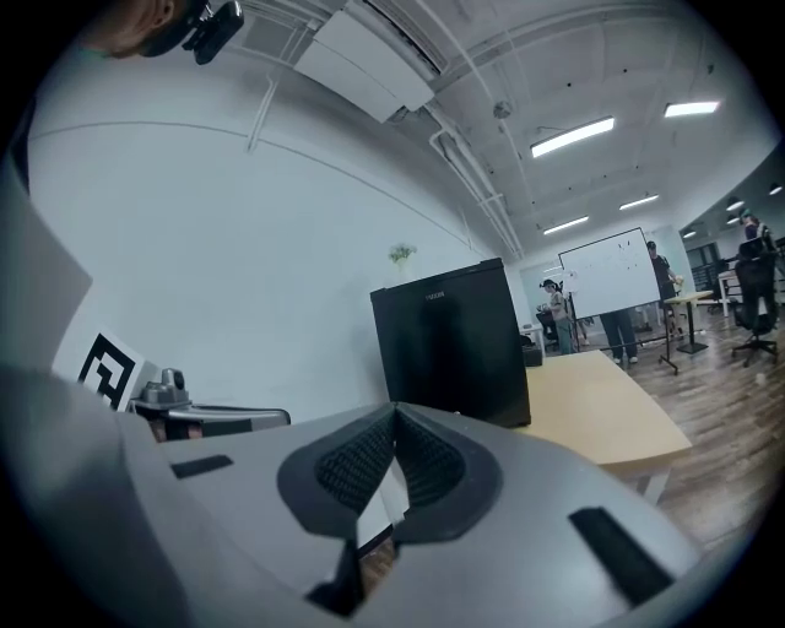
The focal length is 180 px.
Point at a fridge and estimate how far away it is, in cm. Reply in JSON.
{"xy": [451, 341], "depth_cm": 49.8}
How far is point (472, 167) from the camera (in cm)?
178.9
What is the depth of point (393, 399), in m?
0.557
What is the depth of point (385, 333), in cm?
57.3
